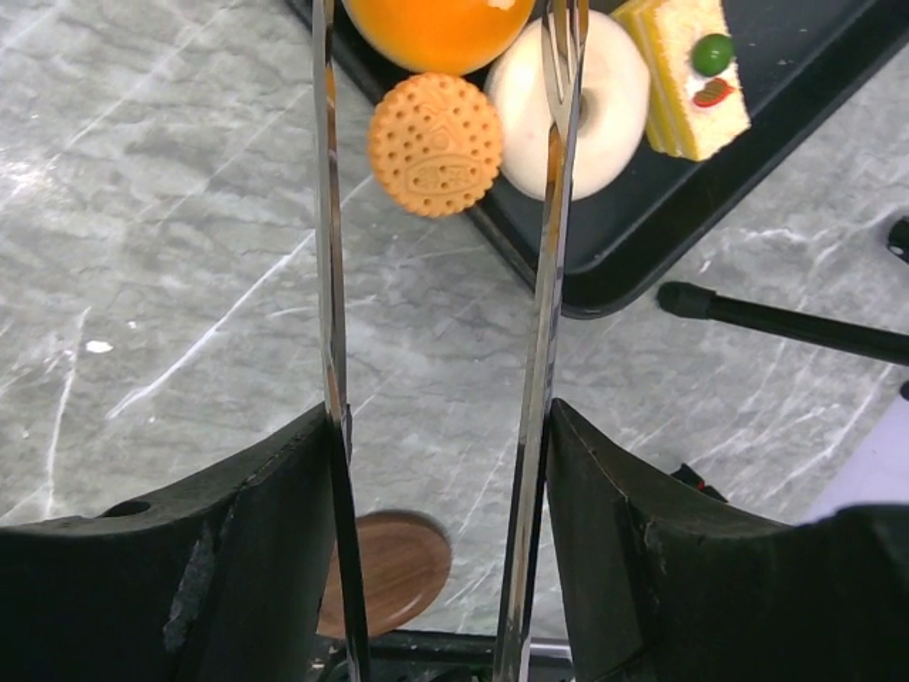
Question: If the robot grabbed the yellow cake slice seen at <689, 63> when it meant to grab the brown biscuit seen at <435, 142>, did it err to the right or left?
1) left
2) right
Answer: 2)

Question: In a horizontally flipped copy of this photo, which side of the yellow cake slice seen at <689, 63> would the brown biscuit seen at <435, 142> be on: left or right?
1) right
2) left
Answer: 1)

